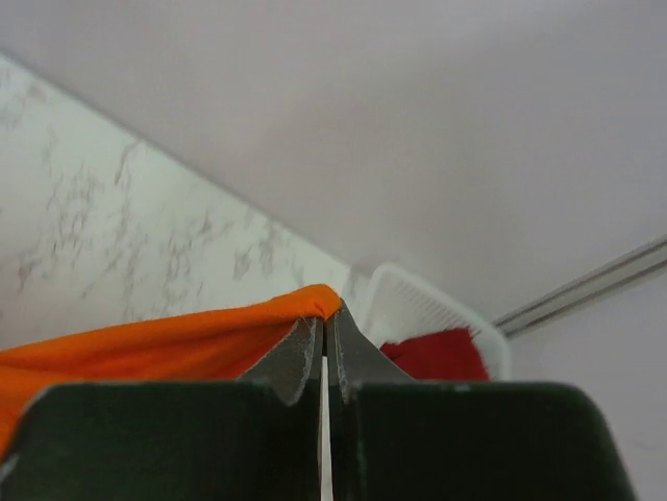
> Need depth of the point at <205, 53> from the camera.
0.525 meters
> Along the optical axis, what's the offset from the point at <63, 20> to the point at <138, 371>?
-0.404 meters
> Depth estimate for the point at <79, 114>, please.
0.643 meters
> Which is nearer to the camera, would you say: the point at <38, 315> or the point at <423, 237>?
the point at <38, 315>
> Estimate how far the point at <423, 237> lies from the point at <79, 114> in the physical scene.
0.577 meters
